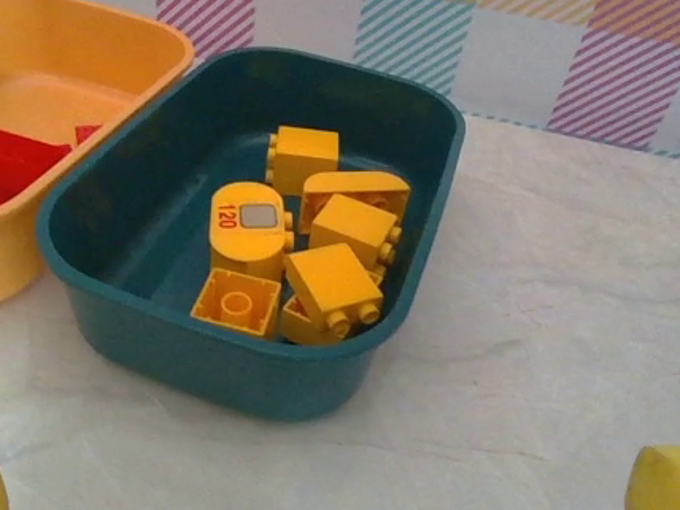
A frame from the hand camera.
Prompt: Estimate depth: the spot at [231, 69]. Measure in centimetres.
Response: 39.4 cm

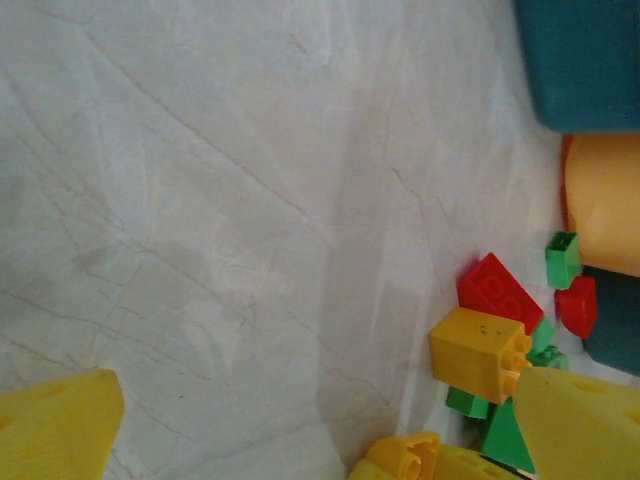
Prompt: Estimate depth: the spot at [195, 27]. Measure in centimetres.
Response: 11.1 cm

